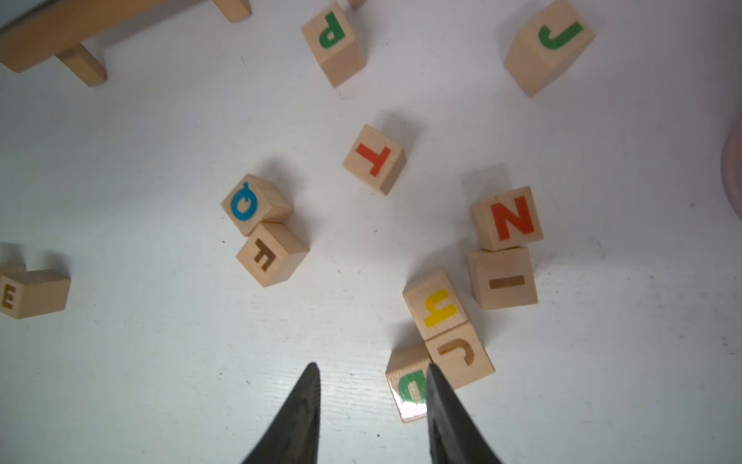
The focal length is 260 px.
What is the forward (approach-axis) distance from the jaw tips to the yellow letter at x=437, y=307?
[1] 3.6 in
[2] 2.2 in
[2]
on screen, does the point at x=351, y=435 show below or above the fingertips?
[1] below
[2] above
[1]
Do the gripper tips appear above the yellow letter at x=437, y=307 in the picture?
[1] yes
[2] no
[2]
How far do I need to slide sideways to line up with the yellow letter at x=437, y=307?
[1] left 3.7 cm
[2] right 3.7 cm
[2]
